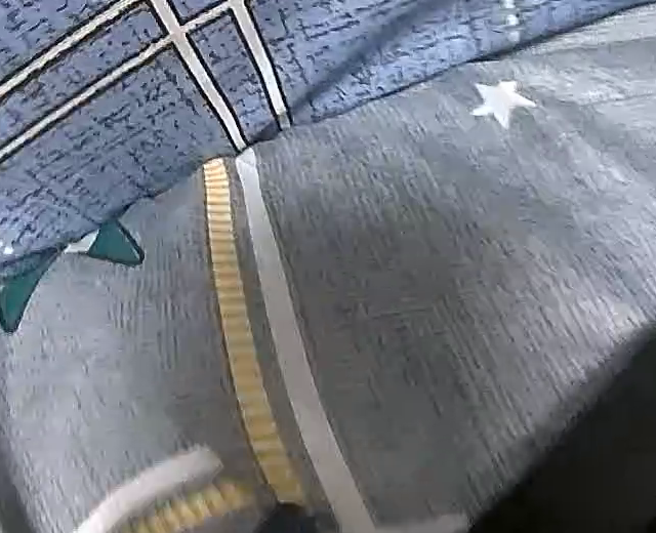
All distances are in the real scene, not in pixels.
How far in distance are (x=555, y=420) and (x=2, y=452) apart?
0.132 m

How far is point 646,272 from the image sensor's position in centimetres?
12.9

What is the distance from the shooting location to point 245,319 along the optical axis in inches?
5.64

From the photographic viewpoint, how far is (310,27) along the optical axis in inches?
5.53

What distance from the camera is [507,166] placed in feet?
0.495

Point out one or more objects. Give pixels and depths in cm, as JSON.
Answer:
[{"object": "grey bedsheet", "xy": [550, 209], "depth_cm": 14.2}]

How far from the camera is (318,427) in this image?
0.125 m

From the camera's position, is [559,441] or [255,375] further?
[255,375]

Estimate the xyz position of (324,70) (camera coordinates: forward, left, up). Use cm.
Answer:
(15.3, 0.3, 4.9)

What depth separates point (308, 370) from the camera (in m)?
0.133

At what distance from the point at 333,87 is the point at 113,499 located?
111 mm

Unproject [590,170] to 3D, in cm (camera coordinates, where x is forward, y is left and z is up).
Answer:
(14.6, -6.3, 2.5)

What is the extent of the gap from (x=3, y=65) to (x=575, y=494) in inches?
5.63

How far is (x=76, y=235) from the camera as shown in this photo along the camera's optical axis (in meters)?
0.159

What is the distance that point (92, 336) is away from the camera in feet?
0.497

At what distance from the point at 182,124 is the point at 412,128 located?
5.9cm

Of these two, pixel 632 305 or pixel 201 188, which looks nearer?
pixel 632 305

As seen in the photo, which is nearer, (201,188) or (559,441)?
(559,441)
